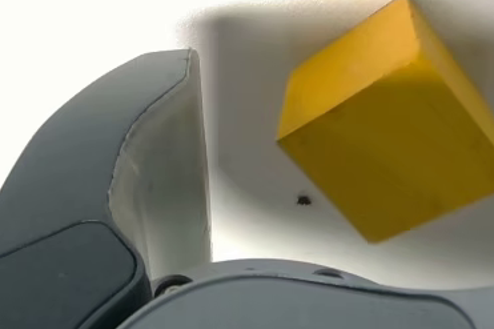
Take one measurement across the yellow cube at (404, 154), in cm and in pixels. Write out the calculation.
Actual size ~ 5.2 cm
Edges: (329, 47), (445, 213)
Size in pixels = sqrt((445 - 329)**2 + (213 - 47)**2) = 203 px
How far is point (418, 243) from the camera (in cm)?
18.1
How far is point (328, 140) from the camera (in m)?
0.122
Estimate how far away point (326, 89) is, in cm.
12.8
